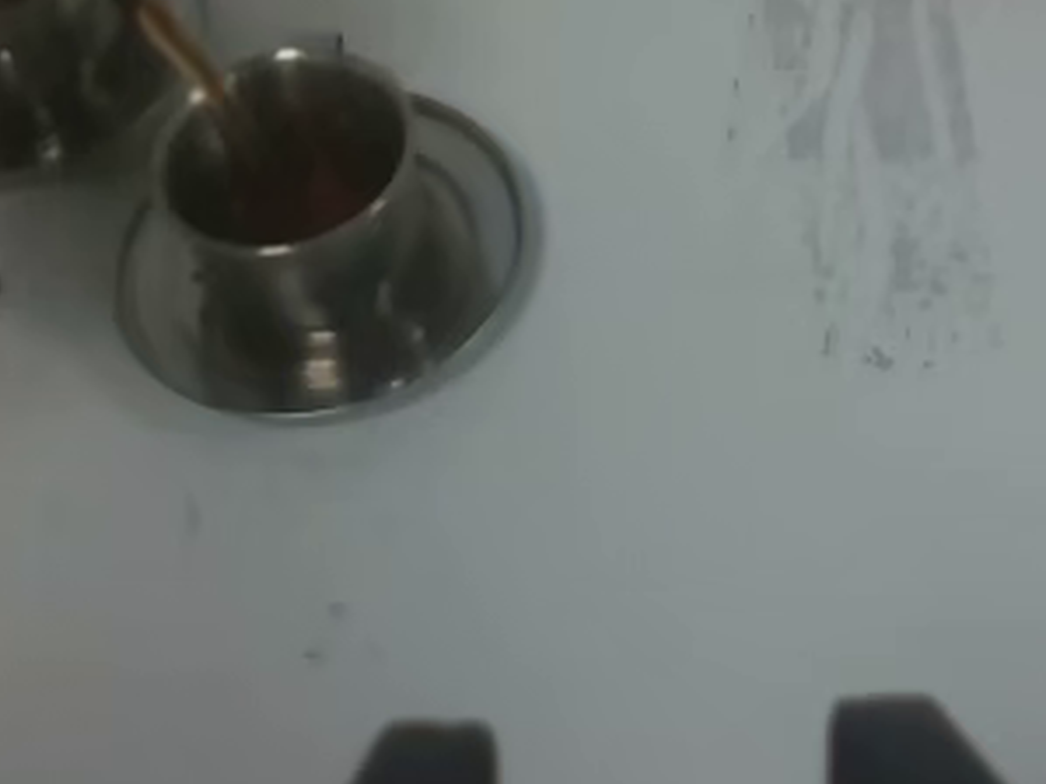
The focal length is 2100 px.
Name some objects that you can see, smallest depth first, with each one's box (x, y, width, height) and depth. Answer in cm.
metal cup: [154, 46, 294, 353]; 45.4 cm
metal saucer: [115, 98, 417, 326]; 46.8 cm

